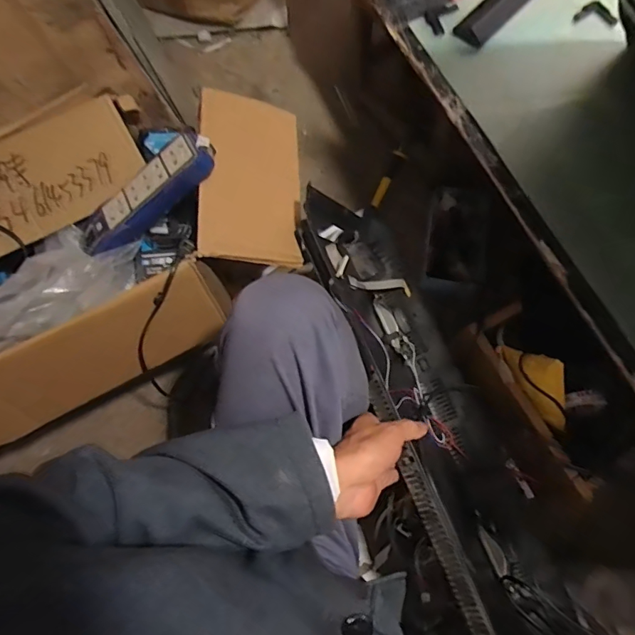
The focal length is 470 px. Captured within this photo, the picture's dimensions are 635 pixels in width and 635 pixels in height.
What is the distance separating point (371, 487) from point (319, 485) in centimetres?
7.7

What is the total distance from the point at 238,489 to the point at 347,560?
180 mm

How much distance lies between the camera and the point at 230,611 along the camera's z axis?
272mm

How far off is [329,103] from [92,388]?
0.734 meters

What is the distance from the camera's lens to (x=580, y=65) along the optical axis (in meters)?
0.615

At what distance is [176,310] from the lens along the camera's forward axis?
569 mm

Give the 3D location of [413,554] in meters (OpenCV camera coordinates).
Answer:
(0.147, 0.362, 0.711)

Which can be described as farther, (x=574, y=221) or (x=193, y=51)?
(x=193, y=51)

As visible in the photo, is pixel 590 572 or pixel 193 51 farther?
pixel 193 51

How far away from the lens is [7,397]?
20.72 inches

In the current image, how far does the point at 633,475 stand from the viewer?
2.186 ft

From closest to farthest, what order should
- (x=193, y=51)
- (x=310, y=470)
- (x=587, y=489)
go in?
(x=310, y=470) → (x=587, y=489) → (x=193, y=51)

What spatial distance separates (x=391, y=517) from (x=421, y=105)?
0.684 metres

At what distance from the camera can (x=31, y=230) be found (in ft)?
1.942

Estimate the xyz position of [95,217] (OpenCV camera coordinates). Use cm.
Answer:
(-28.6, -12.8, 59.9)

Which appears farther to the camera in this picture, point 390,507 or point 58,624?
point 390,507

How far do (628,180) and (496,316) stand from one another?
249 millimetres

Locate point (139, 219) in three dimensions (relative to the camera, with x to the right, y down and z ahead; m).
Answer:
(-0.220, -0.121, 0.578)

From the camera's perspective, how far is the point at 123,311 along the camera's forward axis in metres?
0.547

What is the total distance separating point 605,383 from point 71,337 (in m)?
0.729

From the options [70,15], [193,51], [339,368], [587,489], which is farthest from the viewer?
[193,51]

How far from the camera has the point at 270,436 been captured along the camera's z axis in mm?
379

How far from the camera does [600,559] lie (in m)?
0.662
